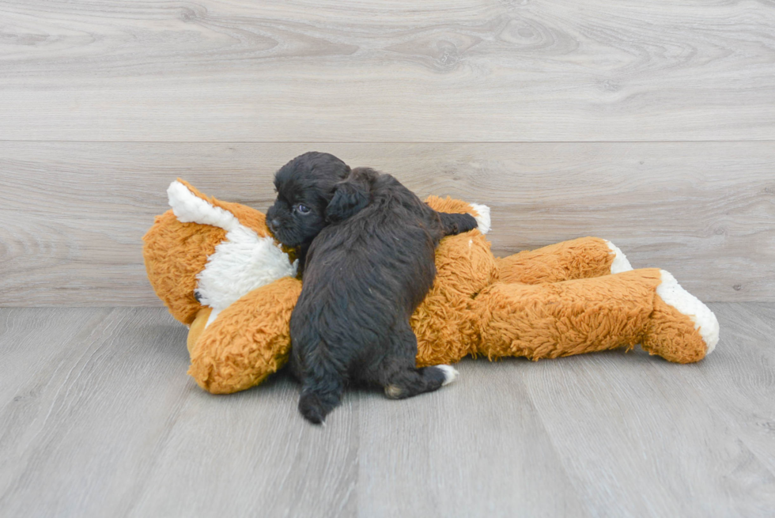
<question>Please estimate how far the black puppy near 357,278 lies from the stuffed animal near 447,322. I need it in centimetres. Format: JSON</question>
<answer>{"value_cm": 13.8}</answer>
<question>Determine whether the stuffed animal near 447,322 is positioned farther from the camera than point 437,440. Format: JSON</question>
<answer>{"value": true}</answer>
<question>As seen in the photo, which lies farther from the camera: point 132,119 or the black puppy near 357,278? Format: JSON</question>
<answer>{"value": "point 132,119"}</answer>
<question>Camera-to-point 59,206 range (centimetres)? Format: JSON</question>
<answer>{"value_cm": 110.7}</answer>
<question>depth from camera for point 368,122
I need it in centimetres. Format: JSON</question>
<answer>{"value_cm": 108.2}</answer>
<question>Estimate the real-world distance between point 132,119 and point 437,440. I need it in centimetres. Format: JSON</question>
<answer>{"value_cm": 59.8}</answer>
